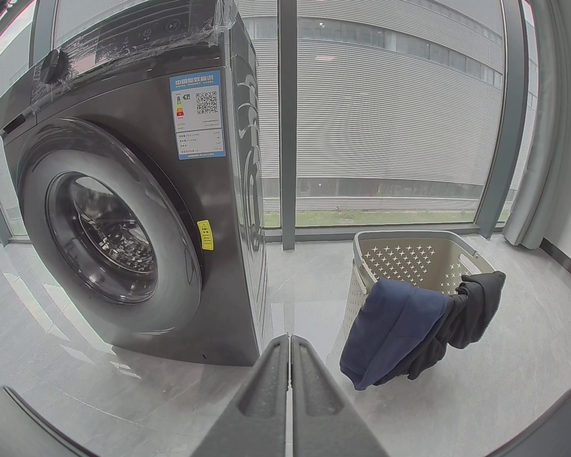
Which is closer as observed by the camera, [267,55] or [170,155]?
[170,155]

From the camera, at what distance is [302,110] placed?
3.026ft

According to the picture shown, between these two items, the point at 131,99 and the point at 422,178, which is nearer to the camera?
the point at 131,99

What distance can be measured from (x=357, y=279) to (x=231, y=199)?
1.341ft

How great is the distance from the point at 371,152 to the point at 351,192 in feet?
0.81

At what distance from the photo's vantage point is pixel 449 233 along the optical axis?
564 millimetres

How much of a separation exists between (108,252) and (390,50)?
142.0cm

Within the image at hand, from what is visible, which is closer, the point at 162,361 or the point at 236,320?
the point at 236,320

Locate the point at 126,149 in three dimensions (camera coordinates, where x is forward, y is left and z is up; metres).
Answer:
(0.209, 0.198, 0.099)

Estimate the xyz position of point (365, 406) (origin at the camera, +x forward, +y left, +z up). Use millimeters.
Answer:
(443, -221, -492)

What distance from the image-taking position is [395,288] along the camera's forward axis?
1.178ft

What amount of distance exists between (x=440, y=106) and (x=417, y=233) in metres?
0.91

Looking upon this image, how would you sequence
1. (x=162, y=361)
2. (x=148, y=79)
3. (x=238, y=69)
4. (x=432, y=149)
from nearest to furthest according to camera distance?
(x=148, y=79) → (x=238, y=69) → (x=162, y=361) → (x=432, y=149)

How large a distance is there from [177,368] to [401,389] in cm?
68.9

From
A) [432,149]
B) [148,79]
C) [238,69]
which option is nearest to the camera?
[148,79]

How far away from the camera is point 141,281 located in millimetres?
425

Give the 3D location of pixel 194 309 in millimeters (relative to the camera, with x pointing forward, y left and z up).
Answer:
(341, 163, -147)

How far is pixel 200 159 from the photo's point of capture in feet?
0.85

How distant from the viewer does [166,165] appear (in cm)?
26.0

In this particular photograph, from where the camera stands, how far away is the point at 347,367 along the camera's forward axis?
465 mm

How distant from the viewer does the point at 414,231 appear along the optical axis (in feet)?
1.89

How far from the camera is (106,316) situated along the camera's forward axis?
42.2 centimetres

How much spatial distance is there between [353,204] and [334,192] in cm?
14.2
